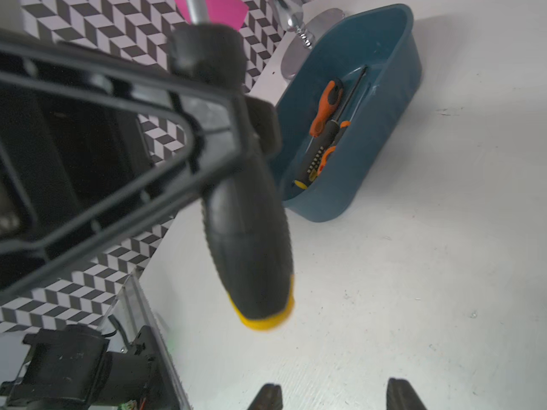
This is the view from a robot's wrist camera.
1. How does the arm need to move the fingertips, in the gripper frame, to reach the teal storage box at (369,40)? Roughly is fine. Reply in plain English.
It needs 64 mm right, 124 mm up and 360 mm forward.
